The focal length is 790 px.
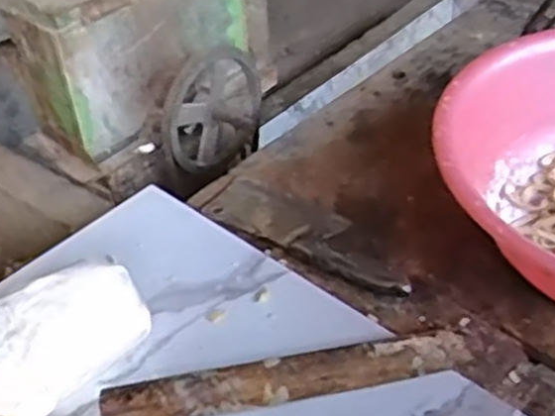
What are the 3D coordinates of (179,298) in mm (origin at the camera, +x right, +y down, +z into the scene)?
(-89, 83, 736)

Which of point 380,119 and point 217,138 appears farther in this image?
point 217,138

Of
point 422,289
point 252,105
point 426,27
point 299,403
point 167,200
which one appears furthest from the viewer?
point 426,27

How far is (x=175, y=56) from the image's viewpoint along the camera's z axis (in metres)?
1.236

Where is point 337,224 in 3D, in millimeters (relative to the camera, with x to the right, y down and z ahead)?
(61, 17, 801)

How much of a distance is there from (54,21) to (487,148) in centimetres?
58.7

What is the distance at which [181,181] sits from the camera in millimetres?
1212

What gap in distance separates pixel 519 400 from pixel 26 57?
80.7 cm

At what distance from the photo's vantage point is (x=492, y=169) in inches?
31.66

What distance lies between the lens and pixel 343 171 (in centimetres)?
87.2

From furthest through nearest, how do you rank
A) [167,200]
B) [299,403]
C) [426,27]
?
[426,27] > [167,200] > [299,403]

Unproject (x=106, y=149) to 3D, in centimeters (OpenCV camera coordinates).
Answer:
(-25.1, -8.7, 119.0)

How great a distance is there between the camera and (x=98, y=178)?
118.8 centimetres

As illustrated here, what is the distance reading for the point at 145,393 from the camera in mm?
614

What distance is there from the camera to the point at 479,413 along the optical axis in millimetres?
617

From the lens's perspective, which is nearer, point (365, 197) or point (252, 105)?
point (365, 197)

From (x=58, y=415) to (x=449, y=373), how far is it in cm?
32.0

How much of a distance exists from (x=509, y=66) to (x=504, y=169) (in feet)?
0.354

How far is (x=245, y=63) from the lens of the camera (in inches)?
47.96

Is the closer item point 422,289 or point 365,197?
point 422,289

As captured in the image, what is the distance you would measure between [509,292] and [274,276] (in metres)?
0.220

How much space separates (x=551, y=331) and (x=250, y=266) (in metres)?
0.281

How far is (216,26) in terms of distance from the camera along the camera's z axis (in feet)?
4.147
